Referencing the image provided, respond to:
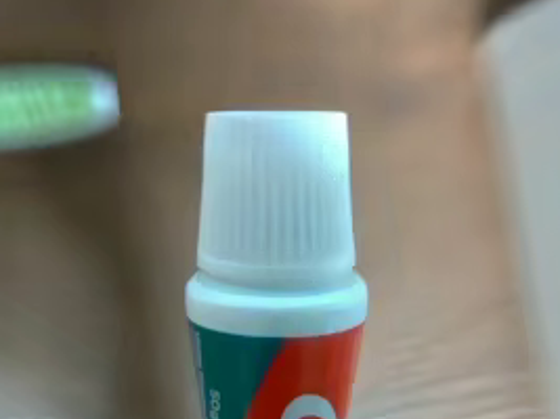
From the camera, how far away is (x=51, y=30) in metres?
0.18

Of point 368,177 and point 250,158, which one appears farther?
point 368,177

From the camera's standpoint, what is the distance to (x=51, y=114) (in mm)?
175

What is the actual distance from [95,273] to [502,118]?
12.0cm

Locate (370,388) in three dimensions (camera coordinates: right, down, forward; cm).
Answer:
(2.6, 5.1, 19.3)

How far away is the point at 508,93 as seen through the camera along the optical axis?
0.618ft

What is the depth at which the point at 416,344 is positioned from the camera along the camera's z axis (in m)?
0.20

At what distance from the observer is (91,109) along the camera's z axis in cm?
18.1

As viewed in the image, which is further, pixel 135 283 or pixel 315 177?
pixel 135 283

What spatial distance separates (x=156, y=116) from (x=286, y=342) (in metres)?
0.13

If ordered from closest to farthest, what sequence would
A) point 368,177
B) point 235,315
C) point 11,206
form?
point 235,315 → point 11,206 → point 368,177

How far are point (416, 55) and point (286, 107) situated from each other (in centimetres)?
4.3

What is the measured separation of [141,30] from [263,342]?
0.449 feet

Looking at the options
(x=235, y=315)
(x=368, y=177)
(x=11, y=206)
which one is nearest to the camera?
(x=235, y=315)

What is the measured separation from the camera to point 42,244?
176 mm

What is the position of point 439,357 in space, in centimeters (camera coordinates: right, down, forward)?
(4.6, 4.3, 19.9)

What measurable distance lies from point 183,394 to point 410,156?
0.09m

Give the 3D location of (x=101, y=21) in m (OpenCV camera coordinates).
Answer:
(-0.048, -0.050, 0.184)

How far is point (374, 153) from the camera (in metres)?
0.20

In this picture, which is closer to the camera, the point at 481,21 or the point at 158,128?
the point at 158,128

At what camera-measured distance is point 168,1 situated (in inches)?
7.44

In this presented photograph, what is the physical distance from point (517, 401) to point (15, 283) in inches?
5.82

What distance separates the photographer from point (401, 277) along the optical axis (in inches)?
7.80
